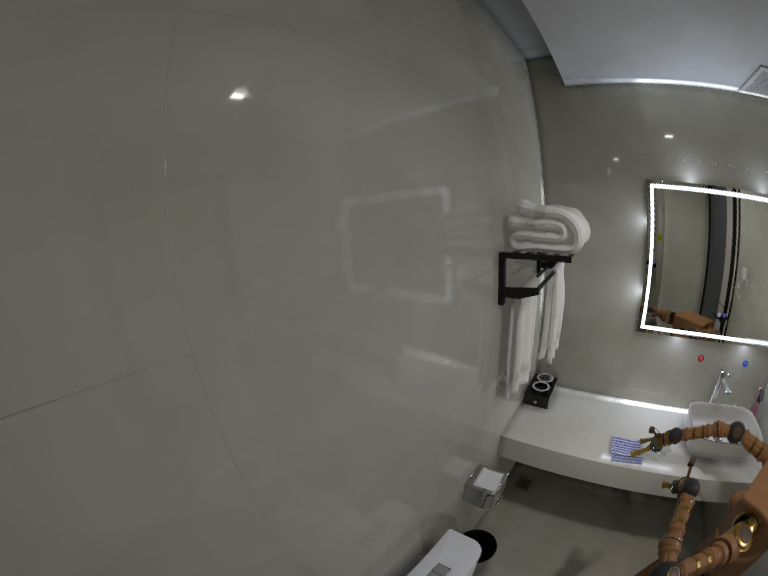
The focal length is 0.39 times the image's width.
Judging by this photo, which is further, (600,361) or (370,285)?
(600,361)

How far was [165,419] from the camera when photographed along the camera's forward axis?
25.2cm

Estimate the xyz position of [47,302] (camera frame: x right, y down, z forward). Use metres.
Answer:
(-0.318, 0.014, 0.151)

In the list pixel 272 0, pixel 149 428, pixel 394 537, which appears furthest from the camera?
pixel 394 537

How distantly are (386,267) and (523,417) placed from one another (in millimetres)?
1341

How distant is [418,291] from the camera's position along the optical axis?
58.8 cm

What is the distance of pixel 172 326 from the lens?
0.261 m

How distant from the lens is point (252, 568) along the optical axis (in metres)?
0.323

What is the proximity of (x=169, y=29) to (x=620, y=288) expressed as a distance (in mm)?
1841

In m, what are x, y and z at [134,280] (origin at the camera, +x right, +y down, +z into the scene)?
(-0.249, -0.007, 0.225)

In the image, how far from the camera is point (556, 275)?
1.076 metres

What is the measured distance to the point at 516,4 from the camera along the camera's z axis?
0.744 m

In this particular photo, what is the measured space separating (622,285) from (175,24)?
6.018ft

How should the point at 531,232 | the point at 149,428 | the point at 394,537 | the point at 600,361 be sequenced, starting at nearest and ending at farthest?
the point at 149,428 → the point at 394,537 → the point at 531,232 → the point at 600,361

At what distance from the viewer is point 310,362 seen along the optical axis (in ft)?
1.336

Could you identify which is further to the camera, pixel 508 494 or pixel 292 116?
pixel 508 494

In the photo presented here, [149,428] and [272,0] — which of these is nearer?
[149,428]

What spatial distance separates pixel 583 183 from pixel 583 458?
1.345 m

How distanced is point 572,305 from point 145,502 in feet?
5.977

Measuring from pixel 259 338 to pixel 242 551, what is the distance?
378mm

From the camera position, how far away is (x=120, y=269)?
0.698 ft

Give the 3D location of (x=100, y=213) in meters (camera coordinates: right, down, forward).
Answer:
(-0.273, -0.072, 0.189)

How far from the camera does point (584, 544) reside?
1.002 m
